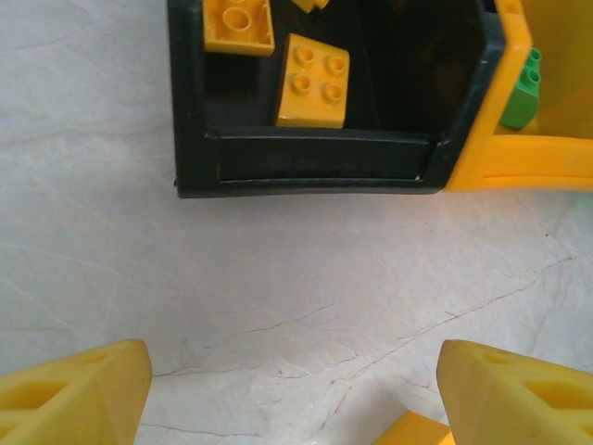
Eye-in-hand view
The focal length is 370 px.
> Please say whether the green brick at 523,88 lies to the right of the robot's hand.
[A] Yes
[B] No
[A]
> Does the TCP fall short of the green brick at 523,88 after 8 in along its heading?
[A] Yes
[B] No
[B]
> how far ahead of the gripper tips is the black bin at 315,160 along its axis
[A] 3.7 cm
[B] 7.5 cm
[B]
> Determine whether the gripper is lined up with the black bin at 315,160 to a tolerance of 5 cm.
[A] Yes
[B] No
[A]
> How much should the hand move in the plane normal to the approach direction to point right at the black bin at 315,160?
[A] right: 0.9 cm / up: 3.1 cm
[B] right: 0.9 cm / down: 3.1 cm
[A]
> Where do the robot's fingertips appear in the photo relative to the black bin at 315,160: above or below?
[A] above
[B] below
[B]
